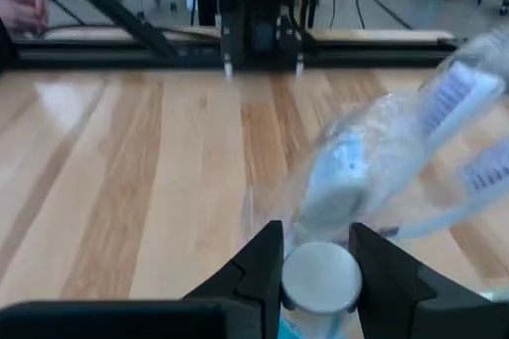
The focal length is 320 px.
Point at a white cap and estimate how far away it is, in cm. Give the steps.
Location: (321, 278)
Opposite edges: (321, 242), (321, 313)
Span in the image = 313 - 242 = 71 px
Physical span ~ 1.9 cm
Distance from the camera = focal length * physical span / span in the image = 320 * 1.9 / 71 = 8.6 cm
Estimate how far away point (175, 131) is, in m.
0.360
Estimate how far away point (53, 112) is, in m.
0.371
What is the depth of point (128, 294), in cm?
22.2
